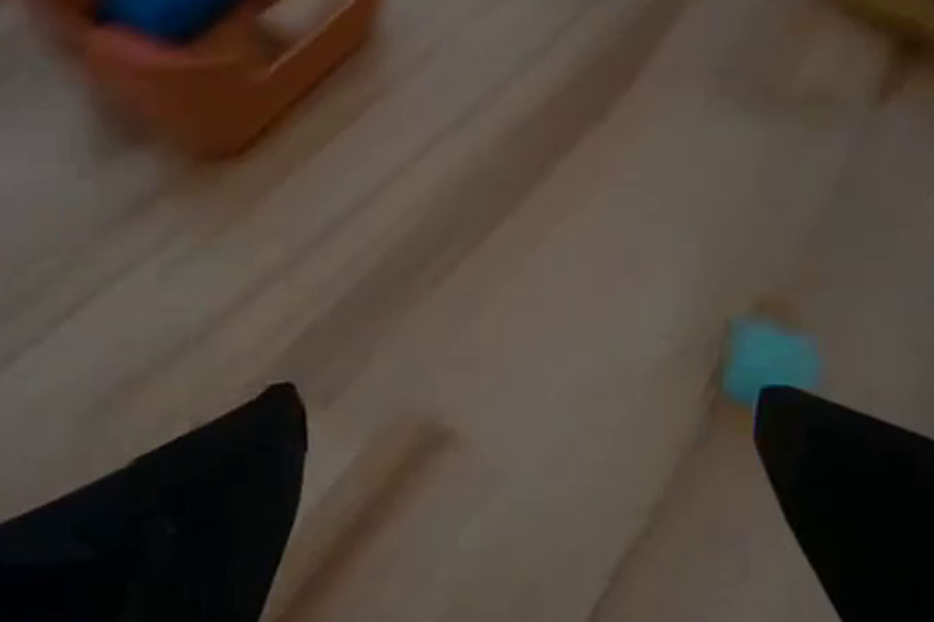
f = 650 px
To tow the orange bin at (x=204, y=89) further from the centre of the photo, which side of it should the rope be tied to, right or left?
Left.
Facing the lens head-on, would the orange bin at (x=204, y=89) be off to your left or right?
Right.
